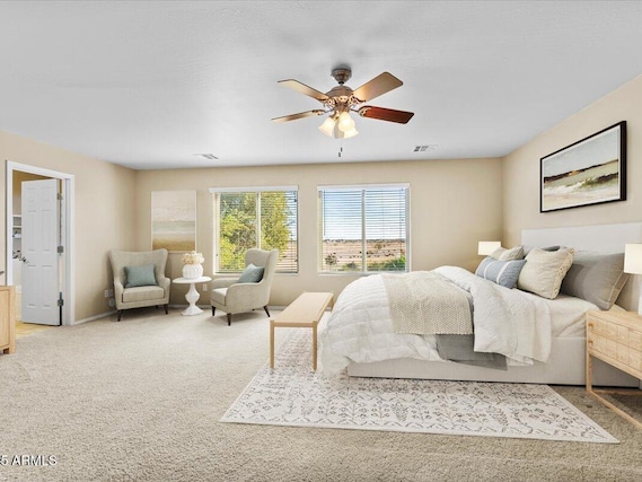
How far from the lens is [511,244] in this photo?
4897 millimetres

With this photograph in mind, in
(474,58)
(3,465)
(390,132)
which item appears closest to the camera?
(3,465)

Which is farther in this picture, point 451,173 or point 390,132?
point 451,173

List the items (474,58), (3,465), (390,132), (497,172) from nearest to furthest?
1. (3,465)
2. (474,58)
3. (390,132)
4. (497,172)

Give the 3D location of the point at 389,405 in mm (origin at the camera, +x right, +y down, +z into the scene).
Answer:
(500, 1186, 2359)

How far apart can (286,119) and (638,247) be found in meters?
2.71

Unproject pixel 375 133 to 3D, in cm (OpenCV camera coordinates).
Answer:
(68, -133, 407)

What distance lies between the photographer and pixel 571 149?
3.40 m

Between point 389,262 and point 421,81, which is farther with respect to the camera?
point 389,262

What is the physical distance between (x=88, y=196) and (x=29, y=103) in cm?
224

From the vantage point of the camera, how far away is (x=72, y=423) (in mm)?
2238

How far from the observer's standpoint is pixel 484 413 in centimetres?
221

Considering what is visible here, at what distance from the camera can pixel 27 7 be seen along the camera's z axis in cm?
187

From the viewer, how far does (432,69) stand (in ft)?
8.19

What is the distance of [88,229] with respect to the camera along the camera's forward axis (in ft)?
17.0

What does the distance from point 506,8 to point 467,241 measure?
13.1ft

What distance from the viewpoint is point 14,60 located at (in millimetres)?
2439

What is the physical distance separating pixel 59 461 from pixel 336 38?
2936mm

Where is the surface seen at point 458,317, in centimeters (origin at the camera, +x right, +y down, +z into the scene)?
(110, 61, 259)

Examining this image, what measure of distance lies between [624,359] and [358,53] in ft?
8.94

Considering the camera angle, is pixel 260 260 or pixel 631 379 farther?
pixel 260 260

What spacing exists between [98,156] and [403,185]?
4.76 m

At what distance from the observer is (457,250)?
5.35 metres
